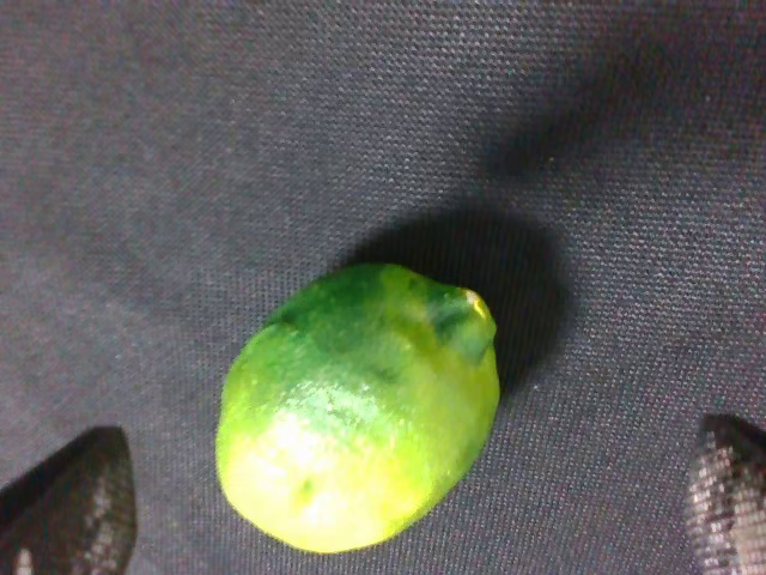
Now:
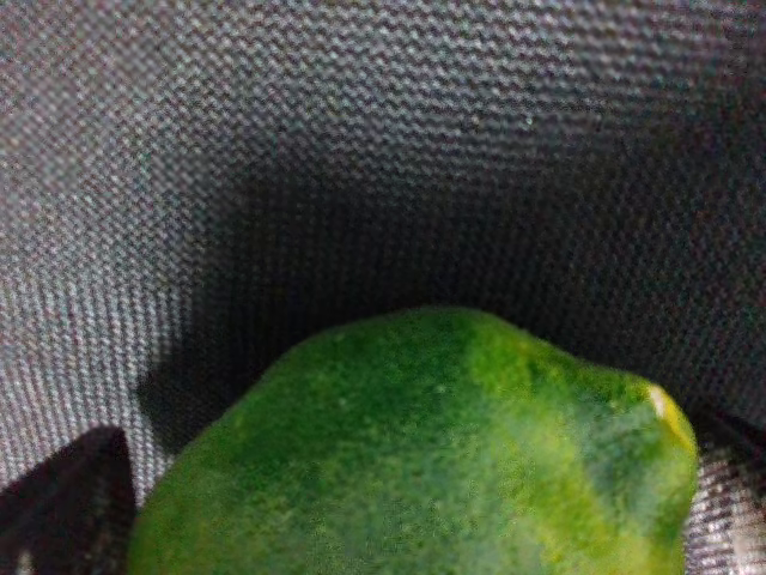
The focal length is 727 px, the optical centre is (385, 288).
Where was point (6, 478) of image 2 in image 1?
[155, 391]
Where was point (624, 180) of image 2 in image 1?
[477, 202]
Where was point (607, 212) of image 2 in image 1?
[473, 220]
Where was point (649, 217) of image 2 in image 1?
[495, 222]
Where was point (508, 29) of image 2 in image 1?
[408, 129]
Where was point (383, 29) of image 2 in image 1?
[351, 131]
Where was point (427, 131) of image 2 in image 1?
[376, 179]
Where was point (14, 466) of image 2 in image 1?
[160, 383]
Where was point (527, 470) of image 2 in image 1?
[399, 317]
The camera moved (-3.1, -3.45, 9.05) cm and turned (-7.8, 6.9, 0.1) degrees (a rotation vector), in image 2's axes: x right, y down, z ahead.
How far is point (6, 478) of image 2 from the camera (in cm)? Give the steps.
Match in image 1: (155, 391)
Lens distortion: small
Corrected for the turn = (155, 391) rotated by (7.8, -6.9, -0.1) degrees = (57, 294)
Shift in y = 294 - 478 = -184 px
Pixels from centre = 294 - 288 = 6 px
Depth = (focal length * move down - pixels from centre * move ahead) / shift = (727 * (-3.45) - 6 * 9.05) / (-184) = (-2508.15 - 54.3) / (-184) = -2562.45 / (-184) = 13.9 cm
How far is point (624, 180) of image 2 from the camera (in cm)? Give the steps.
Match in image 1: (477, 202)
Lens distortion: small
Corrected for the turn = (477, 202) rotated by (7.8, -6.9, -0.1) degrees = (390, 100)
Shift in x = 390 - 624 = -234 px
Pixels from centre = 390 - 385 = 5 px
Depth = (focal length * move right - pixels from centre * move ahead) / shift = (727 * (-3.1) - 5 * 9.05) / (-234) = (-2253.7 - 45.25) / (-234) = -2298.95 / (-234) = 9.8 cm
